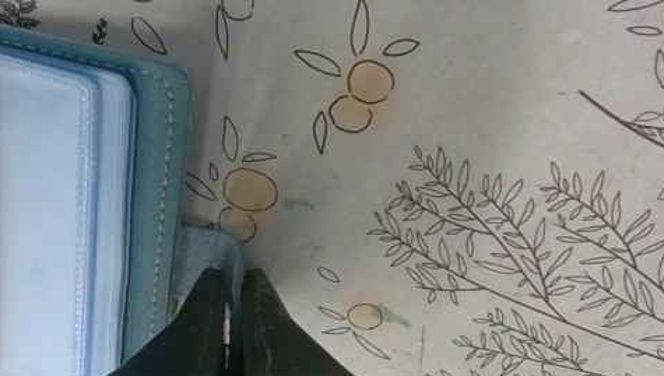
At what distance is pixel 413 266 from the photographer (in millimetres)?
145

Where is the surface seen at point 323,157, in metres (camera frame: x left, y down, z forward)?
(0.002, -0.007, 0.136)

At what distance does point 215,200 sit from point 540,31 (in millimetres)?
76

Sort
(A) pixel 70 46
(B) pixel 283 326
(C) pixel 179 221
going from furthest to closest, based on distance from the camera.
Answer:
(C) pixel 179 221, (A) pixel 70 46, (B) pixel 283 326

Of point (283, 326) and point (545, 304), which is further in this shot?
point (545, 304)

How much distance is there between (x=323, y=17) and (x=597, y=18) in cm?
5.1

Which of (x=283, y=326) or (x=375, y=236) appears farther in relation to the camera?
(x=375, y=236)

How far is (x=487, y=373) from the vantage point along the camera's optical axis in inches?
6.15

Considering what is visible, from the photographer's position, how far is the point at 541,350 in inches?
6.00

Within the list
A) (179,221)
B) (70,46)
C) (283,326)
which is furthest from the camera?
(179,221)

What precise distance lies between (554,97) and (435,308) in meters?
0.055

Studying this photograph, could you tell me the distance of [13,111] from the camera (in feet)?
0.390

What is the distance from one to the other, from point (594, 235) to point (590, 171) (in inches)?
0.60

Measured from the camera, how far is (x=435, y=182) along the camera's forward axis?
5.38 inches

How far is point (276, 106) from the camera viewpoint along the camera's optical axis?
0.432 feet

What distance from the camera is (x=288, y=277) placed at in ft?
0.489

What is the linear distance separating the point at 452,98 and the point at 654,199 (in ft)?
0.153

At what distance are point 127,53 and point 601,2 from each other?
0.093 m

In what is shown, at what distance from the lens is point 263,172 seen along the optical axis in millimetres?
138

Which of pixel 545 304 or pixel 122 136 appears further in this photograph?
pixel 545 304

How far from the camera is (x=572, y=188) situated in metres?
0.135

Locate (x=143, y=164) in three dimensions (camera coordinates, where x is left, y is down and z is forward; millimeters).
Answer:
(41, -5, 128)

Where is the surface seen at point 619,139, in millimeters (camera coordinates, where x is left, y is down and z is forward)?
(-56, -10, 130)
